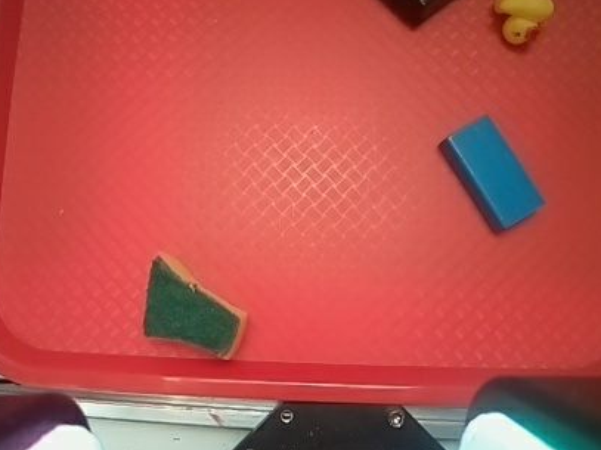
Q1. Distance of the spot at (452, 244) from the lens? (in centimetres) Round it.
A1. approx. 29 centimetres

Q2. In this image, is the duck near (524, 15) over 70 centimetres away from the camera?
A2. no

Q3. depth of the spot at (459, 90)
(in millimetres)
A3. approx. 307 millimetres

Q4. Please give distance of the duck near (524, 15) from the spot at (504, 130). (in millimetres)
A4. approx. 67 millimetres

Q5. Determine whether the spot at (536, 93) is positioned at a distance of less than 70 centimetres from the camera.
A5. yes

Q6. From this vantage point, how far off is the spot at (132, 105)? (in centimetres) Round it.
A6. approx. 30 centimetres

